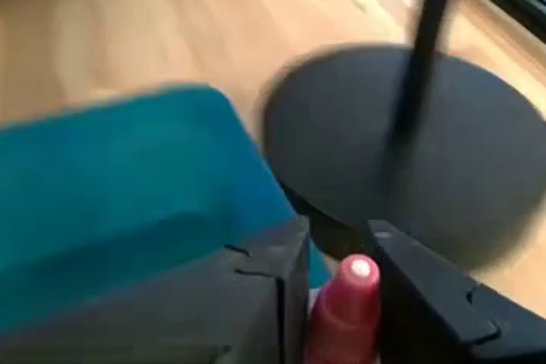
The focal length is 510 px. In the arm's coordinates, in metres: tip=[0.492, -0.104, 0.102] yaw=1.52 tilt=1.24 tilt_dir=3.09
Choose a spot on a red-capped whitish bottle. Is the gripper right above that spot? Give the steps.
Red-capped whitish bottle: at (345, 325)
Where the gripper would land: below the image
Error right in the image ≈ -0.002 m
Error up in the image ≈ -0.026 m (measured parallel to the ground, though from here the point appears above the landing spot)
Image right, in the arm's axes = (cos(yaw), sin(yaw)) = (cos(1.52), sin(1.52)) = (0.051, 0.999)
Image up, in the arm's axes = (-sin(yaw), cos(yaw)) = (-0.999, 0.051)
Move = error right · image right + error up · image up = -0.002 · (0.051, 0.999) + (-0.026) · (-0.999, 0.051) = (0.026, -0.003) m
Target = tip + move = (0.492, -0.104) + (0.026, -0.003) = (0.518, -0.107) m
Length of the move = √(0.026² + (-0.003)²) = 0.026 m
Lined up (within 0.02 m)? 0.026 ≥ 0.02, so no
